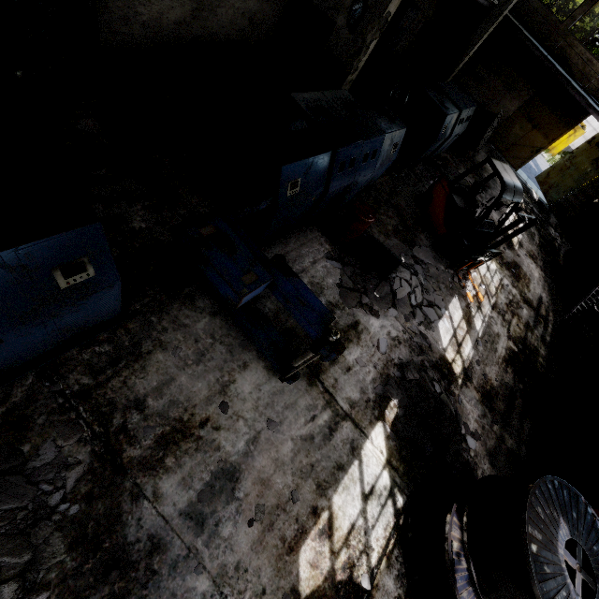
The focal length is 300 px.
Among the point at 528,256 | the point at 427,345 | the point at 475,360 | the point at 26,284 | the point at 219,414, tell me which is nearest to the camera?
the point at 26,284

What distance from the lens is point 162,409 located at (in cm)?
406

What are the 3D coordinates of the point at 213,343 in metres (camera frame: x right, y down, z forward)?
(-1.37, 0.71, 4.79)

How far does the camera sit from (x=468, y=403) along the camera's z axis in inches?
273

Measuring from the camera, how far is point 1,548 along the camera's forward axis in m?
2.81

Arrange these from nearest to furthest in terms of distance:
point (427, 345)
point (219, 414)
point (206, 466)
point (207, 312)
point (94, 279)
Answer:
point (94, 279) < point (206, 466) < point (219, 414) < point (207, 312) < point (427, 345)

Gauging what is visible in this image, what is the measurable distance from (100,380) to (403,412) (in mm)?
5218

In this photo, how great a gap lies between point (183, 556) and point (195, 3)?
10.7 metres

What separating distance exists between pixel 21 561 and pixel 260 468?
256 cm

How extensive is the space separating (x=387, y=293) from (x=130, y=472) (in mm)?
5876

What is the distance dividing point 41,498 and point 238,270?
3.20 m

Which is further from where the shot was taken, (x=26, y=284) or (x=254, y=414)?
(x=254, y=414)

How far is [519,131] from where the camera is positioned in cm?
1695

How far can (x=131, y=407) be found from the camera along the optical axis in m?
3.91

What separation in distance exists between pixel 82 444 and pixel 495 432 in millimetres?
7989

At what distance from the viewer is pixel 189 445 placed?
402 cm

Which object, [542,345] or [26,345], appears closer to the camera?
[26,345]

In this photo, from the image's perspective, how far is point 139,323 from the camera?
4.41 metres

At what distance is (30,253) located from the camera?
266cm

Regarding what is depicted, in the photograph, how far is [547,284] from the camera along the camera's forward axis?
1237 centimetres

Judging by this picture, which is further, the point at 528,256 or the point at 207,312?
the point at 528,256

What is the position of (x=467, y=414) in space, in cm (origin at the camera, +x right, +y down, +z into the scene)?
(380, 259, 678)

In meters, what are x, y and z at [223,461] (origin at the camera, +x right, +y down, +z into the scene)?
(-1.05, 2.23, 4.11)
